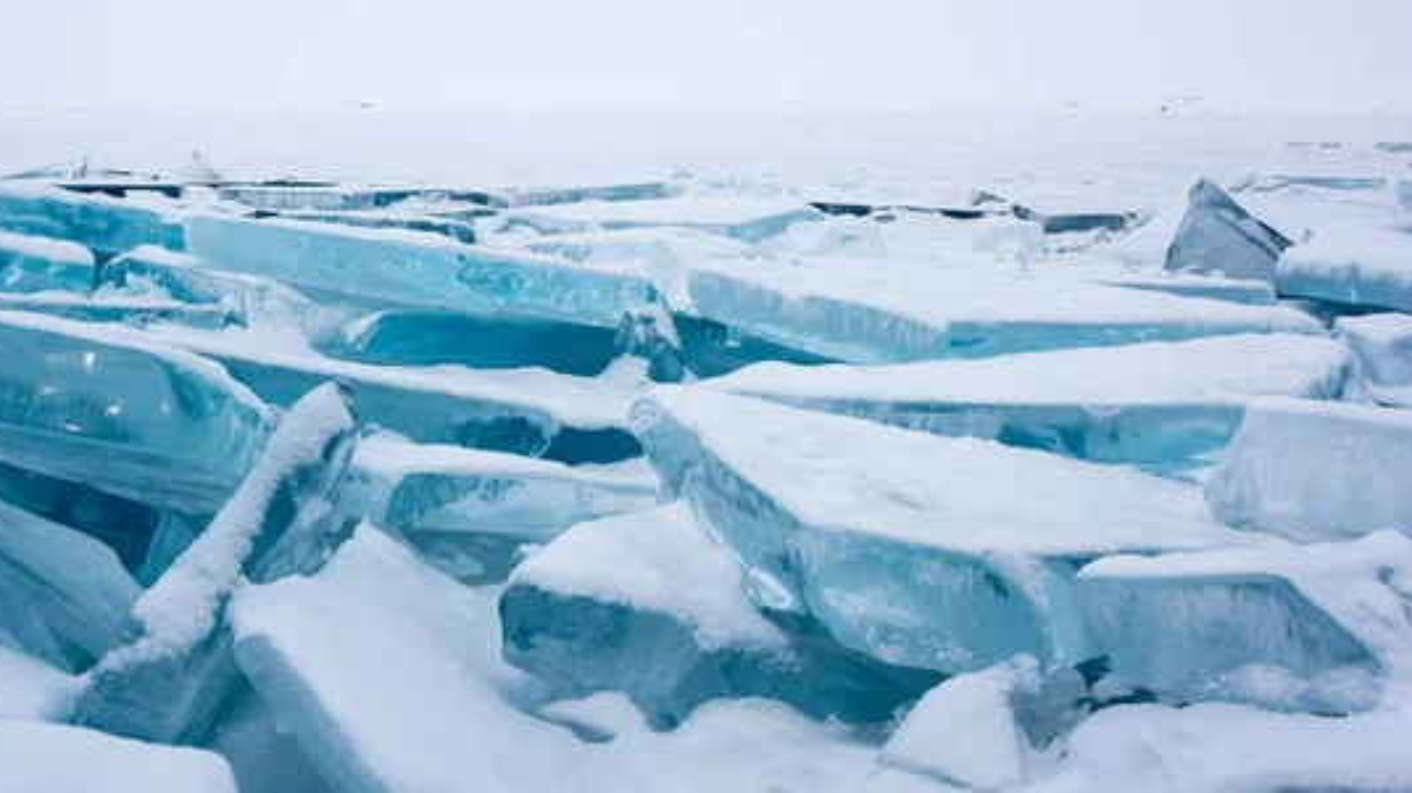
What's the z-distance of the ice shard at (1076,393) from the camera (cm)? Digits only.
386.3
